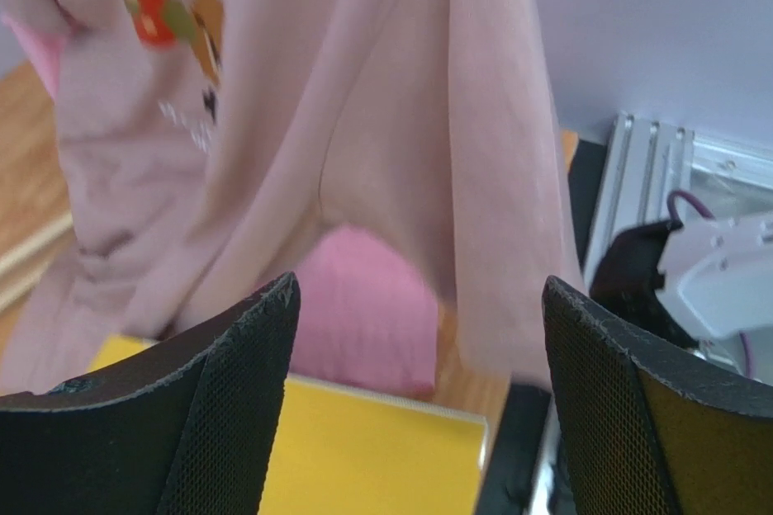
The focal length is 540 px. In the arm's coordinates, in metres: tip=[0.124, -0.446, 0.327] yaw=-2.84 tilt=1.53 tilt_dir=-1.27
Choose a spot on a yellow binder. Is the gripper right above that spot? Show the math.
Yellow binder: at (376, 454)
Going straight down, the gripper lands at: (415, 463)
Gap right in the image ≈ -0.024 m
Gap up in the image ≈ 0.005 m
Image right, in the arm's axes = (cos(yaw), sin(yaw)) = (cos(-2.84), sin(-2.84)) = (-0.955, -0.297)
Image up, in the arm's axes = (-sin(yaw), cos(yaw)) = (0.297, -0.955)
Move = gap right * image right + gap up * image up = -0.024 * (-0.955, -0.297) + 0.005 * (0.297, -0.955) = (0.024, 0.002) m
Target = tip + move = (0.124, -0.446) + (0.024, 0.002) = (0.148, -0.444) m
Distance to move = sqrt(0.024^2 + 0.002^2) = 0.024 m
Lined up (within 0.02 m)? 0.024 >= 0.02, so no
